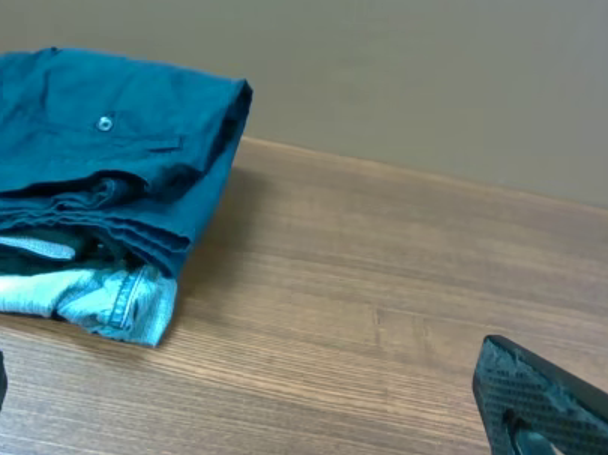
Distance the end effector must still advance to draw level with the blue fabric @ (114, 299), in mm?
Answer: 163 millimeters more.
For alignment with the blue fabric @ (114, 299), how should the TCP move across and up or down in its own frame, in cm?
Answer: The gripper should go 7.7 centimeters left and 11.8 centimeters down.
